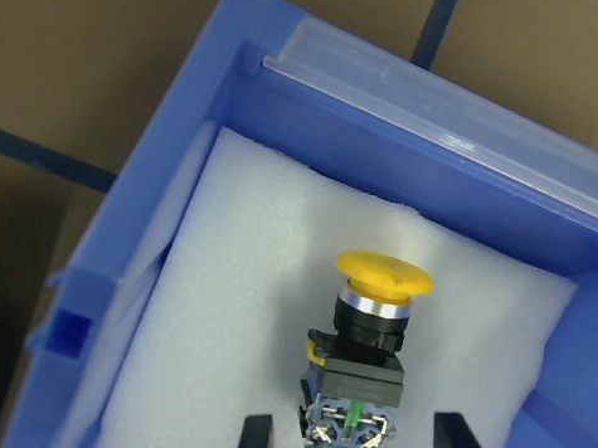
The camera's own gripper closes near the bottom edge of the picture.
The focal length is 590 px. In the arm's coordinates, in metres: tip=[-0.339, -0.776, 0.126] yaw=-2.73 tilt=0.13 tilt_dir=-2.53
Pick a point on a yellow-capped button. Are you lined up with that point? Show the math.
Yellow-capped button: at (380, 277)
Where the gripper would land: (323, 380)
Error right in the picture ≈ 0.022 m
Error up in the picture ≈ 0.037 m
Picture right, in the arm's axes = (cos(yaw), sin(yaw)) = (cos(-2.73), sin(-2.73)) = (-0.916, -0.400)
Picture up, in the arm's axes = (-sin(yaw), cos(yaw)) = (0.400, -0.916)
Move = error right × picture right + error up × picture up = 0.022 × (-0.916, -0.400) + 0.037 × (0.400, -0.916) = (-0.005, -0.043) m
Target = tip + move = (-0.339, -0.776) + (-0.005, -0.043) = (-0.344, -0.819) m
Length of the move = √((-0.005)² + (-0.043)²) = 0.043 m
Lined up (within 0.02 m)? 0.043 ≥ 0.02, so no
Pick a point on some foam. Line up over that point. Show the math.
Foam: at (249, 277)
Where the gripper would land: (323, 380)
Error right in the picture ≈ -0.026 m
Error up in the picture ≈ 0.034 m
Picture right, in the arm's axes = (cos(yaw), sin(yaw)) = (cos(-2.73), sin(-2.73)) = (-0.916, -0.400)
Picture up, in the arm's axes = (-sin(yaw), cos(yaw)) = (0.400, -0.916)
Move = error right × picture right + error up × picture up = -0.026 × (-0.916, -0.400) + 0.034 × (0.400, -0.916) = (0.037, -0.021) m
Target = tip + move = (-0.339, -0.776) + (0.037, -0.021) = (-0.302, -0.797) m
Length of the move = √(0.037² + (-0.021)²) = 0.043 m
Lined up to begin with (within 0.02 m)? 0.043 ≥ 0.02, so no
